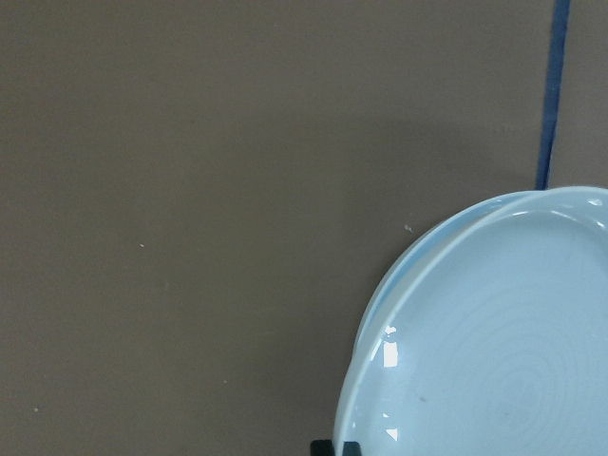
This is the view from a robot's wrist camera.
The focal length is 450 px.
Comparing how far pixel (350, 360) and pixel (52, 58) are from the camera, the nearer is pixel (52, 58).
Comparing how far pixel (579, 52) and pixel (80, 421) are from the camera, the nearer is pixel (80, 421).
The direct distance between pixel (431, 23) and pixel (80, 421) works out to 244 mm.
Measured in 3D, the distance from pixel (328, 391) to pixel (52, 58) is 192 mm.
